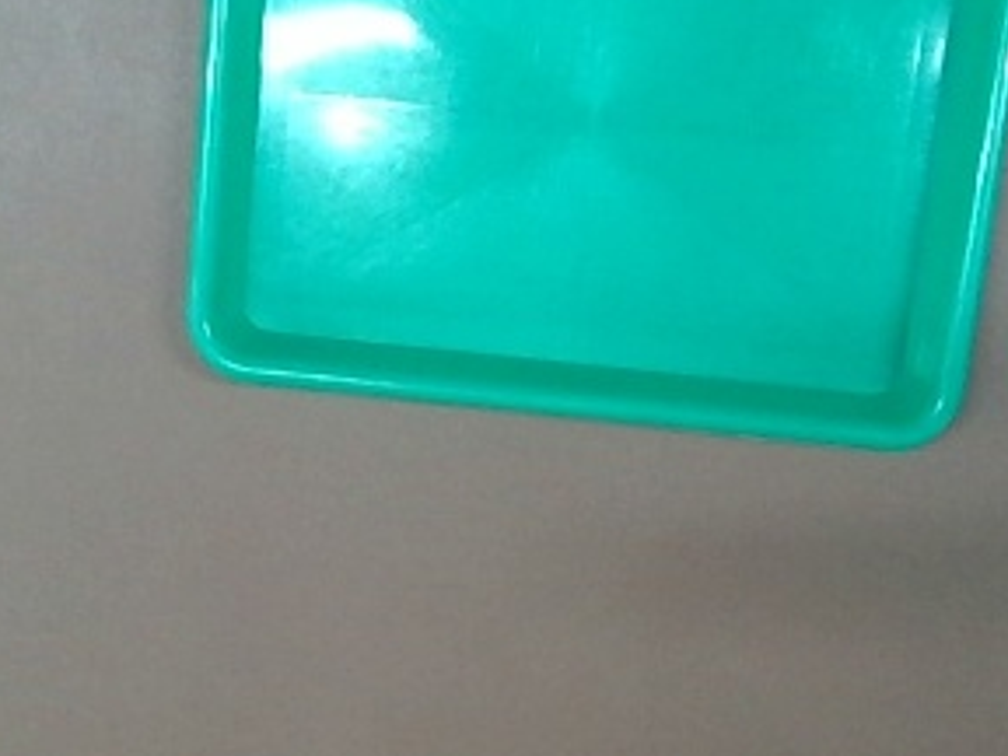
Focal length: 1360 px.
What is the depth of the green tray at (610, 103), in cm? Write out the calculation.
Actual size: about 33.4 cm
Opposite edges: (207, 74), (998, 147)
Size in pixels = sqrt((998 - 207)^2 + (147 - 74)^2) = 794 px
Depth = focal length * actual size / size in pixels = 1360 * 33.4 / 794 = 57.2 cm
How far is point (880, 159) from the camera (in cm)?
59.0
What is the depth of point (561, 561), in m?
0.629
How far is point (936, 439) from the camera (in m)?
0.588
